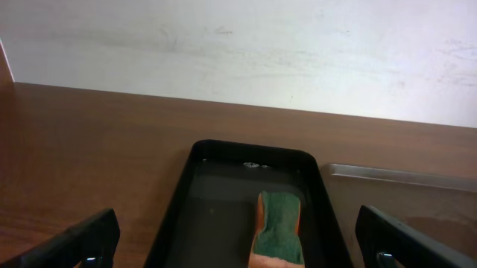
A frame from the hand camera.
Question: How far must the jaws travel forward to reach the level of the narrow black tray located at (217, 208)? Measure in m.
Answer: 0.168 metres

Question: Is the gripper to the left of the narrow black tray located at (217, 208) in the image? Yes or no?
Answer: No

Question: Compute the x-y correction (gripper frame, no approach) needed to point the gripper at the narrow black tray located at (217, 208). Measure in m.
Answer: Left: 0.028 metres, then down: 0.152 metres

